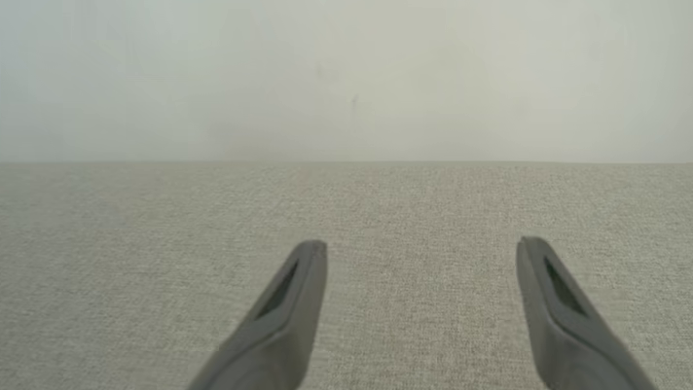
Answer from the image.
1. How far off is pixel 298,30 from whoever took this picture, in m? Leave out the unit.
0.524
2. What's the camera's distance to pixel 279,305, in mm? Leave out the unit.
95
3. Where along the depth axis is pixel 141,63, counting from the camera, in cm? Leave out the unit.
58.5
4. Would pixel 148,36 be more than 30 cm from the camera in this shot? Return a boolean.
True
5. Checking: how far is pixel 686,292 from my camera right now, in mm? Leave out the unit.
200
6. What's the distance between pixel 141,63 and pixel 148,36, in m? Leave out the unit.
0.033
